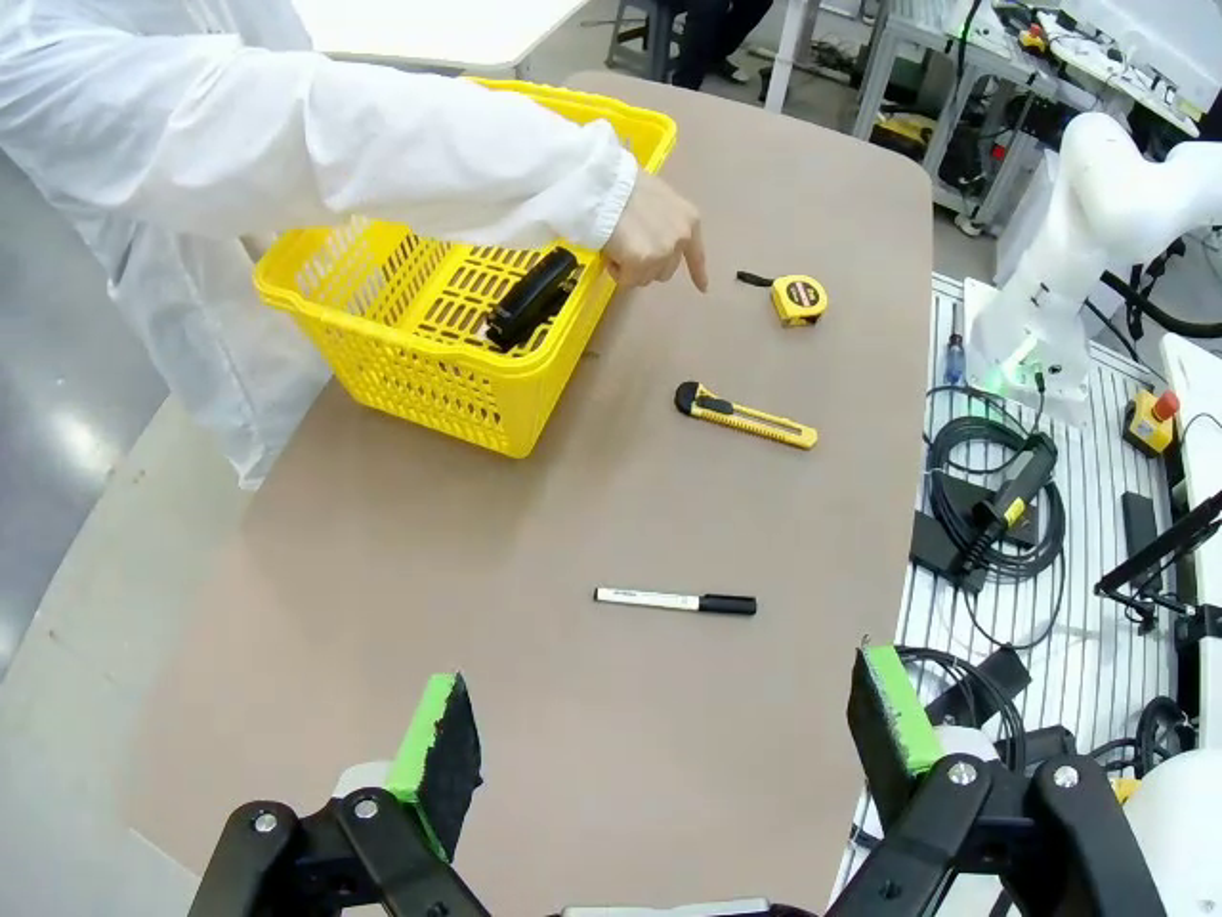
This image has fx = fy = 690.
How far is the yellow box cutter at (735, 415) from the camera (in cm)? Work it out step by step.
Real span ~ 14.4 cm
Endpoints: (676, 392), (812, 446)
Span in the image = sqrt((812 - 676)**2 + (446 - 392)**2) = 146 px
Distance from the camera = focal length * real span / span in the image = 690 * 14.4 / 146 = 68.1 cm
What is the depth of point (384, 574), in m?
0.573
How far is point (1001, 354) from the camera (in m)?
0.900
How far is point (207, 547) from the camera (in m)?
1.506
